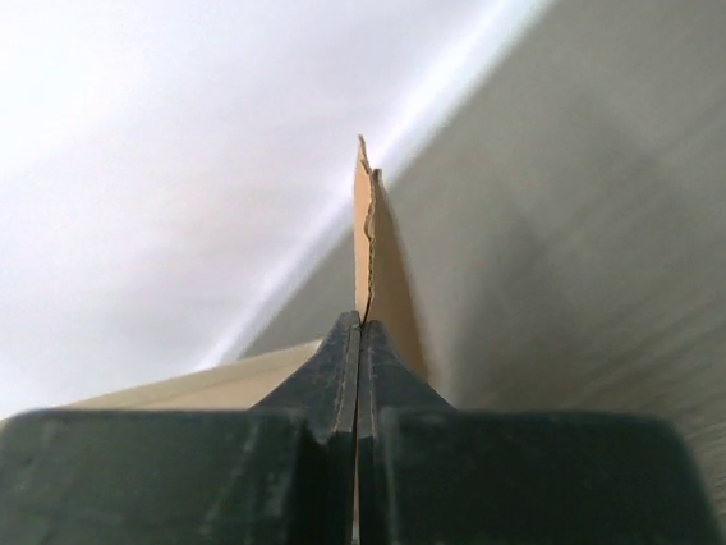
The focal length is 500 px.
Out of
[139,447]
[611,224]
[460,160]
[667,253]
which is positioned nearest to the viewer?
[139,447]

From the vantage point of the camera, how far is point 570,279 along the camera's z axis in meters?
0.296

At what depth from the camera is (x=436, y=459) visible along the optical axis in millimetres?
33

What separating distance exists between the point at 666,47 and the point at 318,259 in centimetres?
33.8

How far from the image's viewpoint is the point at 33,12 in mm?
284

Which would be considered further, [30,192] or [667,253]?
[30,192]

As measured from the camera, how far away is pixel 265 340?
57.1cm

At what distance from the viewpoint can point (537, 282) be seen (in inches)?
12.32

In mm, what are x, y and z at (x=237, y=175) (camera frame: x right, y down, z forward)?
(-107, -82, 428)

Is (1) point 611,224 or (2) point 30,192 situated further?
(2) point 30,192

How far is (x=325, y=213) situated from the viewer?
19.67 inches

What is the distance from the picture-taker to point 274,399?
87mm

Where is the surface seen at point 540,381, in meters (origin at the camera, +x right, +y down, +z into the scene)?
(0.107, 0.066, 0.302)

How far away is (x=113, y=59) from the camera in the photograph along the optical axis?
1.045 ft

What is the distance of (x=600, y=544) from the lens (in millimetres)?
30

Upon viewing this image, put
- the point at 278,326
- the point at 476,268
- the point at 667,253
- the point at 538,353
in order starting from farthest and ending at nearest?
the point at 278,326
the point at 476,268
the point at 538,353
the point at 667,253

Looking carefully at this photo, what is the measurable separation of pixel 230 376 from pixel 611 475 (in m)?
0.390

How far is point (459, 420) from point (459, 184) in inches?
13.95

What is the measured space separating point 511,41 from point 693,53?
13.1 centimetres

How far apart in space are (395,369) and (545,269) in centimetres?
23.5

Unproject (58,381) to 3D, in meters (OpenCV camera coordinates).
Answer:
(-0.374, 0.134, 0.613)

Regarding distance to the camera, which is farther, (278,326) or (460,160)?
(278,326)

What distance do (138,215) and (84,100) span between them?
119 millimetres
